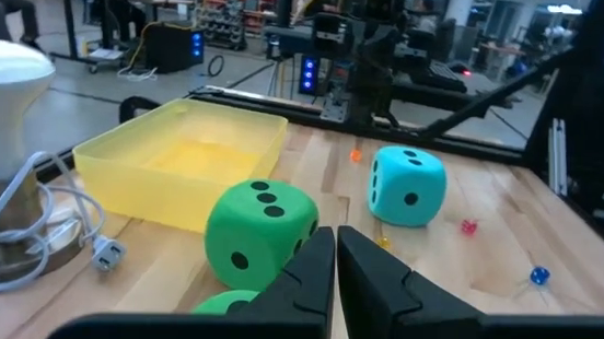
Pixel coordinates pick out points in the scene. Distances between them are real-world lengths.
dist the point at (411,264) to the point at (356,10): 0.384m
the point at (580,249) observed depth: 0.449m
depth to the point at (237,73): 4.785m
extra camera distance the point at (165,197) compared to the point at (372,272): 0.280m
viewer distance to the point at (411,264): 0.374m
